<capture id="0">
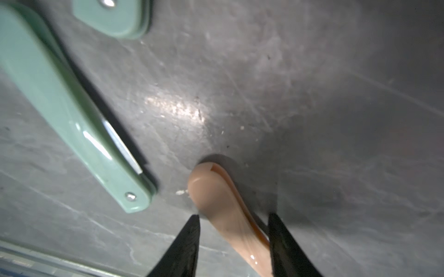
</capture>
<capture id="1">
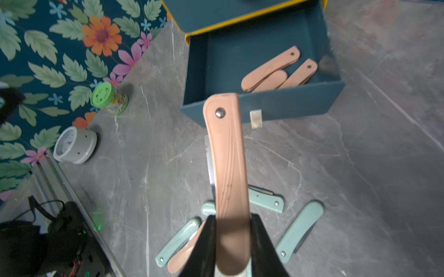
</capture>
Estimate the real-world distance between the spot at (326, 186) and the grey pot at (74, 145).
54.3 cm
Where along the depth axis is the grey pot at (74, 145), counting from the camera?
37.3 cm
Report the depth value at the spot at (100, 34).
45.8 cm
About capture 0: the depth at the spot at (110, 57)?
6.3 cm
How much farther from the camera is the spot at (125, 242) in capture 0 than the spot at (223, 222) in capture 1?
4.0 cm
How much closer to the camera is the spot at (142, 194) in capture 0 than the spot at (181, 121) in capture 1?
28.1 cm
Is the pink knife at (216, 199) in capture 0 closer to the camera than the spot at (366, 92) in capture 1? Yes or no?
yes
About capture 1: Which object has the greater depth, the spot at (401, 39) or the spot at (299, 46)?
the spot at (401, 39)
